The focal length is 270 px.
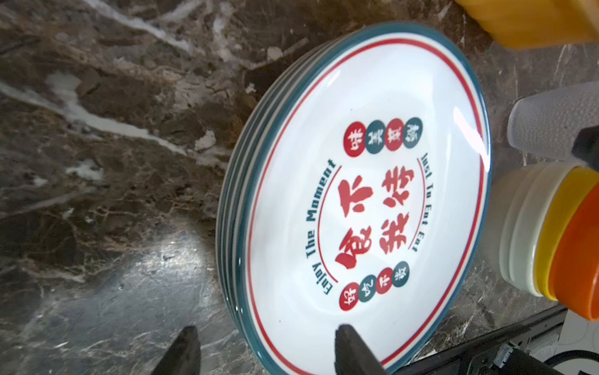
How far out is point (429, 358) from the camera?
32.0 cm

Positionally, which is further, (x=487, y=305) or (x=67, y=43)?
(x=487, y=305)

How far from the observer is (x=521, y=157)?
35.7cm

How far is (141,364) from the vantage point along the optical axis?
0.135m

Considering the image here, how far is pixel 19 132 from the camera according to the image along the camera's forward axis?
0.300 feet

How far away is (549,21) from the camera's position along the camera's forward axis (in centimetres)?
20.6

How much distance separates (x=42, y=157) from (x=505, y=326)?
565 mm

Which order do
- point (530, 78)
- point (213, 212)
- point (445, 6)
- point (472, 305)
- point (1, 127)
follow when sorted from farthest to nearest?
point (472, 305) → point (530, 78) → point (445, 6) → point (213, 212) → point (1, 127)

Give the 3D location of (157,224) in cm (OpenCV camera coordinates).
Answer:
(-7.1, 1.7, 12.7)

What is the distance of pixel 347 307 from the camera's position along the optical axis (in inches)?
7.19

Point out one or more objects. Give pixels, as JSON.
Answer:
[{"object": "clear cup", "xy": [572, 114]}]

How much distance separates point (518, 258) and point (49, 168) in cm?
32.6

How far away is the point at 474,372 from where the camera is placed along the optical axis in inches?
14.61

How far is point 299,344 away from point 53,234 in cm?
13.1

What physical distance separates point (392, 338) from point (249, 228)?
0.496ft

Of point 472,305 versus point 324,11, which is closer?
point 324,11

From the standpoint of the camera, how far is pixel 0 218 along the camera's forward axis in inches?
3.63

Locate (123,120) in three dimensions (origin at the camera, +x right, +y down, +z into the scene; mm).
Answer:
(-78, -28, 111)
